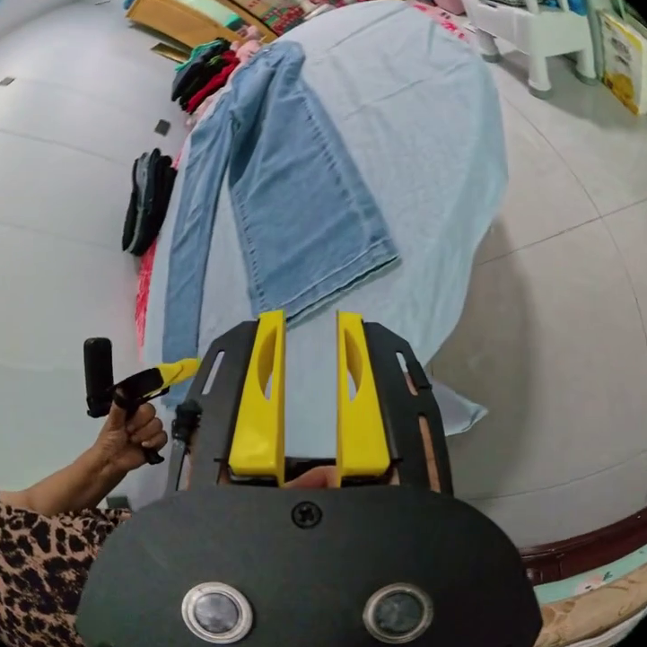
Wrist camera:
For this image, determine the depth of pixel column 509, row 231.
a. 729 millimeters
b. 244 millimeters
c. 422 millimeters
a

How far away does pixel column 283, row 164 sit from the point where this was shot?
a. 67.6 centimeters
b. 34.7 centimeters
b

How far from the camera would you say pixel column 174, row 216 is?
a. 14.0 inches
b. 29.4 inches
b

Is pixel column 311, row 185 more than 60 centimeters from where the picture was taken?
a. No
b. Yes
a

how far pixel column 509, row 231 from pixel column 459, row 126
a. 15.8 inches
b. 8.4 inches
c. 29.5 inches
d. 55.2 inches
c

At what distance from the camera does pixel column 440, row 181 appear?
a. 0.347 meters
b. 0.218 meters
b

